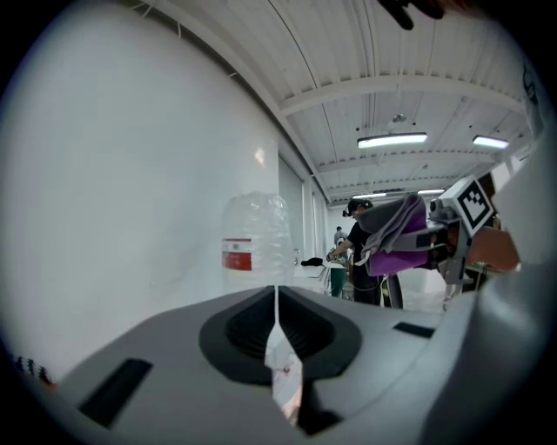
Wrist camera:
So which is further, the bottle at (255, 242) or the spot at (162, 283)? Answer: Probably the spot at (162, 283).
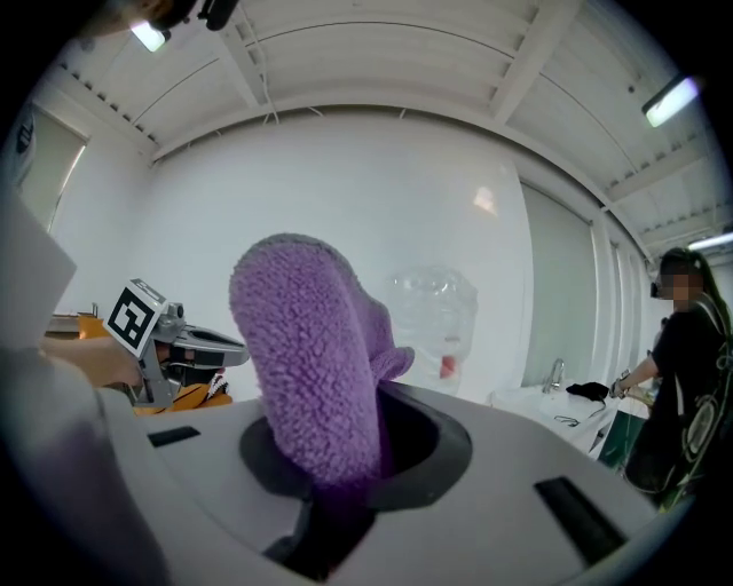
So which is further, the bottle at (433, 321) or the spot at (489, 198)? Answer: Probably the spot at (489, 198).
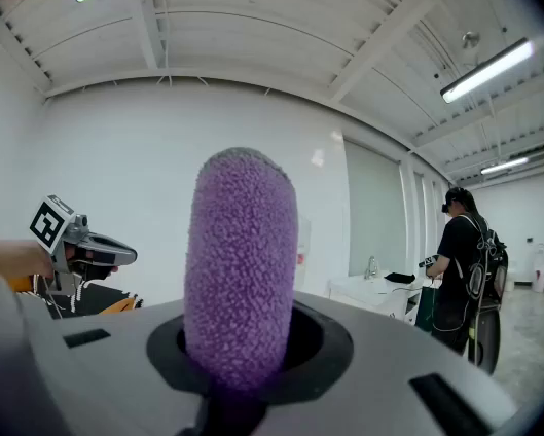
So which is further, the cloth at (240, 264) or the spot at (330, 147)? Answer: Probably the spot at (330, 147).
